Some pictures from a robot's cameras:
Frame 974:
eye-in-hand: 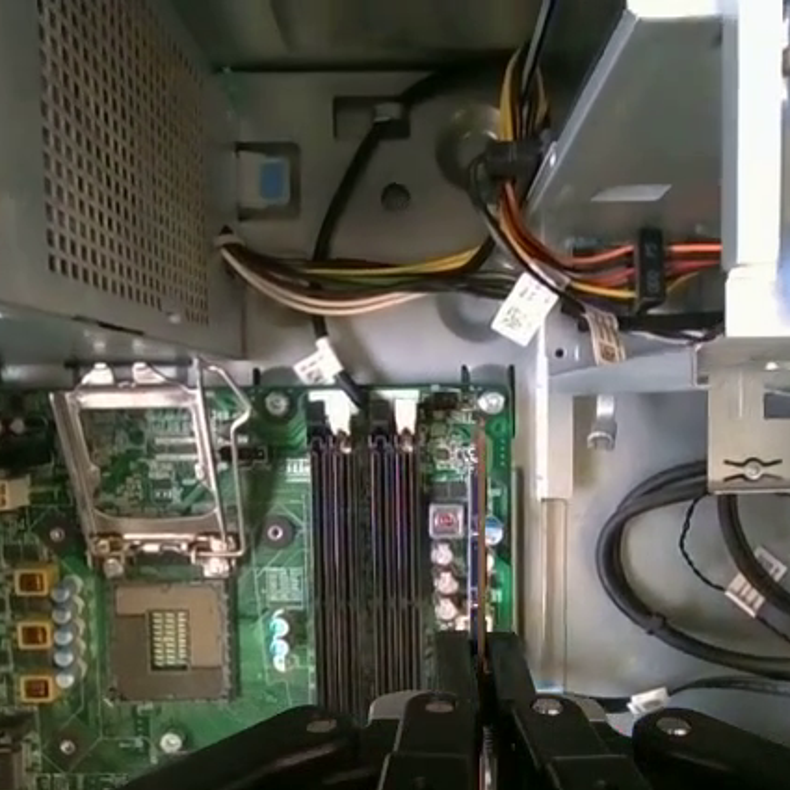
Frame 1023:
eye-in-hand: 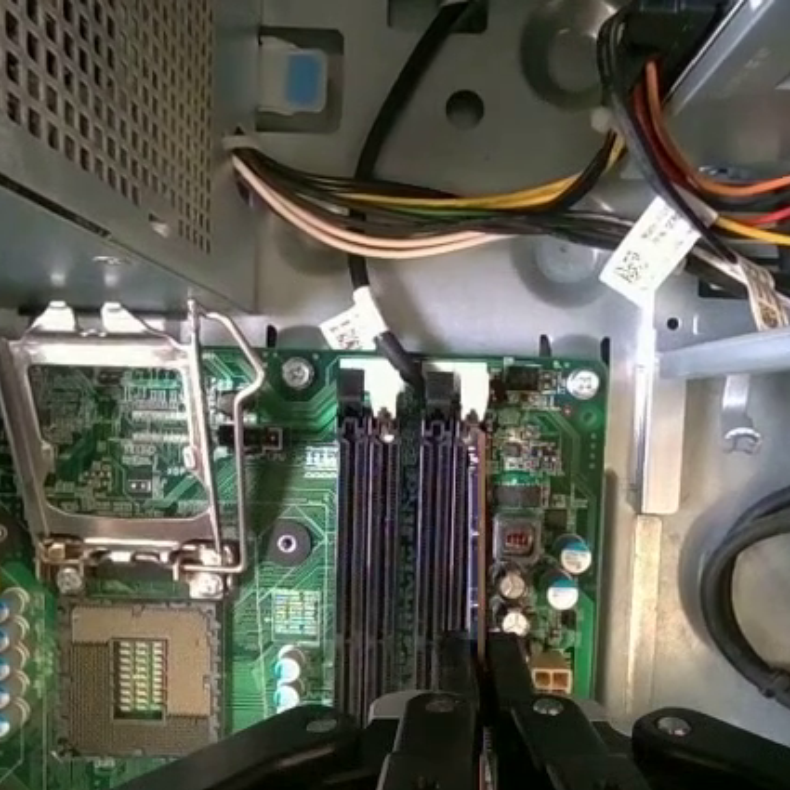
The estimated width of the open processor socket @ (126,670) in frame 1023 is 40 mm.
